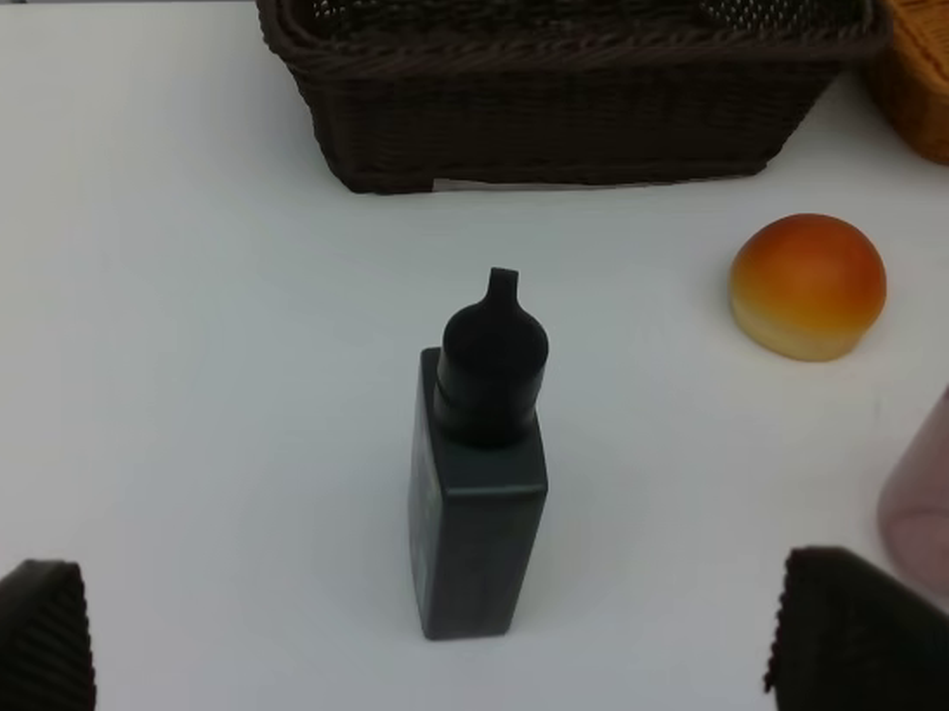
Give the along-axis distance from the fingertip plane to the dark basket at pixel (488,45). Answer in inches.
14.2
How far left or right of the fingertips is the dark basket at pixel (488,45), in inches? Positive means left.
-1.4
